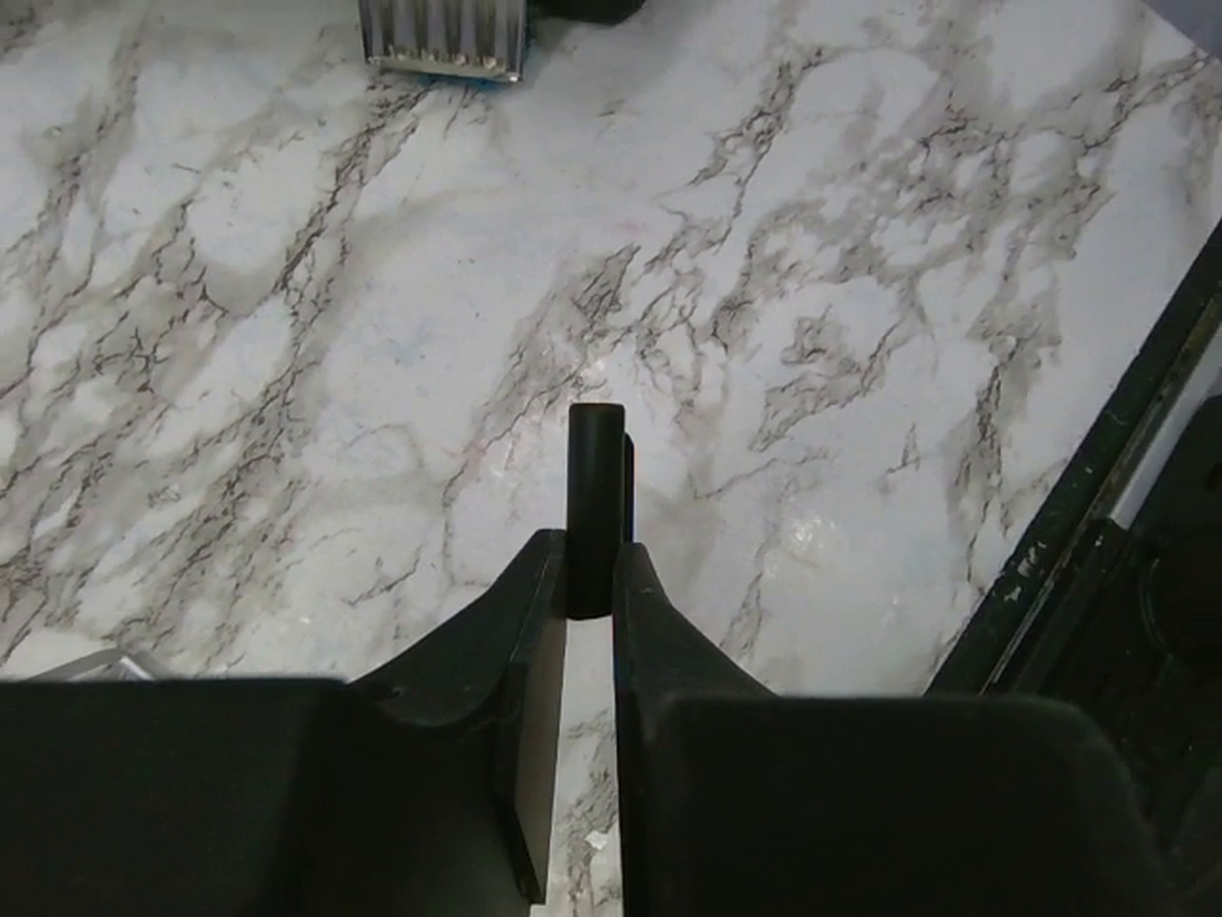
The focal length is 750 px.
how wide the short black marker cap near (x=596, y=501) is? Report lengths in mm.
12 mm
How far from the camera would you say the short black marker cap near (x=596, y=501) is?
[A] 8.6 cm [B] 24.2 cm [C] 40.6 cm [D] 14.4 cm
D
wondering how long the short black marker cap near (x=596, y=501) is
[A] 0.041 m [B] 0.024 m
A
